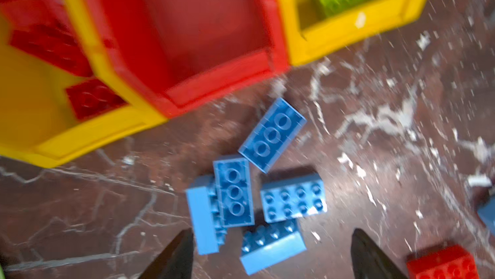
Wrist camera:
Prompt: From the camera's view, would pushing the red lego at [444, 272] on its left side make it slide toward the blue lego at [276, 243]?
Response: no

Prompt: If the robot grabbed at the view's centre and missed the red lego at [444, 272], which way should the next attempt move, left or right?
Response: right

